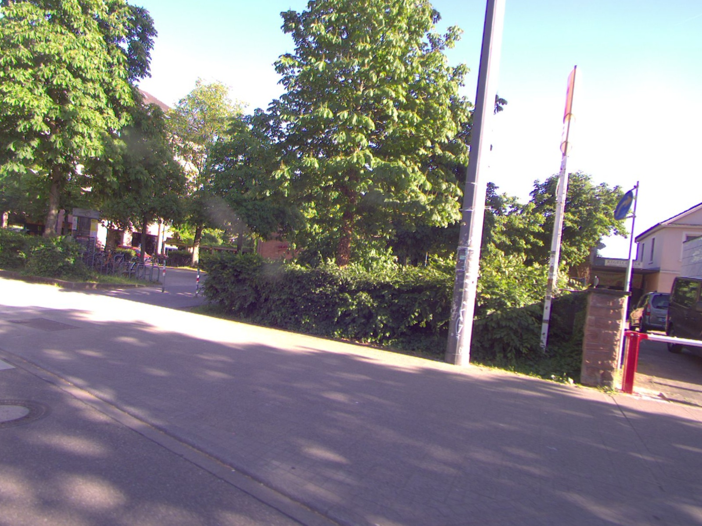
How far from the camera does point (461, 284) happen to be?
798 cm

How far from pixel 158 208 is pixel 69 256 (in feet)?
44.2

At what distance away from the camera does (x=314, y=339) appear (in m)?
8.99

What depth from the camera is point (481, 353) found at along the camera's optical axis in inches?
340

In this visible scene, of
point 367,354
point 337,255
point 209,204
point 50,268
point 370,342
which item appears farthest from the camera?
point 209,204

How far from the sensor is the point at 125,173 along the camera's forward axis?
54.8 ft

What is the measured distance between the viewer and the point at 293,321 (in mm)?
9860

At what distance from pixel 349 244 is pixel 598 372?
5928mm

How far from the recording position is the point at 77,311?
369 inches

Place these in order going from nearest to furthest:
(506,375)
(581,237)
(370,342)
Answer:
1. (506,375)
2. (370,342)
3. (581,237)

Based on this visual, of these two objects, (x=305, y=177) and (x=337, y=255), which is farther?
(x=337, y=255)

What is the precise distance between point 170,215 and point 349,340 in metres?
22.5

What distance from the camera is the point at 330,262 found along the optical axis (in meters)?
10.1

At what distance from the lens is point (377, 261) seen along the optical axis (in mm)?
11078

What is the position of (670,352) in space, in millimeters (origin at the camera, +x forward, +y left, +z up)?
(11740, -8281, -2250)

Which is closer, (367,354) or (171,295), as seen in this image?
(367,354)

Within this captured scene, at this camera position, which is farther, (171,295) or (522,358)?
(171,295)

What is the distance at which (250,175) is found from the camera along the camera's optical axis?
2679cm

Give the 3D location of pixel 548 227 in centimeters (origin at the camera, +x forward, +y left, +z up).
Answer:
(3232, -1420, 247)

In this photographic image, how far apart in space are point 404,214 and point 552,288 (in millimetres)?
3533

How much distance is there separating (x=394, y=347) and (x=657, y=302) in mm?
15583

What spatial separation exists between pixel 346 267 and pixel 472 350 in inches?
138

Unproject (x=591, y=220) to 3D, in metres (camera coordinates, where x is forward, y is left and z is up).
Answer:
(31.95, -17.02, 2.89)
